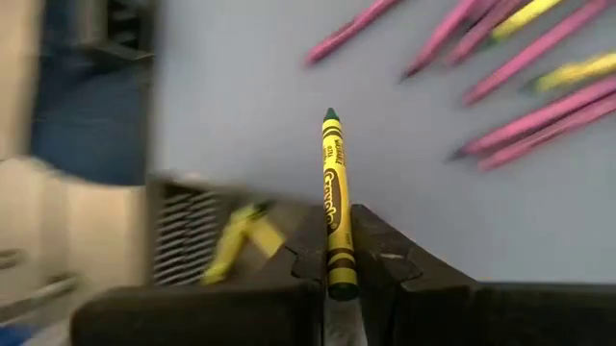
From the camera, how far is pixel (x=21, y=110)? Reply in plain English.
Looking through the camera, pixel (x=21, y=110) is about 0.515 meters away.
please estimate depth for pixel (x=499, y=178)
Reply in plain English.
The distance from the camera to pixel (x=499, y=178) is 0.181 meters.
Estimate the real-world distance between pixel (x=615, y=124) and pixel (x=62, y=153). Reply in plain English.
Taking depth into account, pixel (x=615, y=124) and pixel (x=62, y=153) are 0.683 meters apart.
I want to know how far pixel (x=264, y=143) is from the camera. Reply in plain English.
From the viewpoint of this photo, pixel (x=264, y=143) is 0.244 meters away.
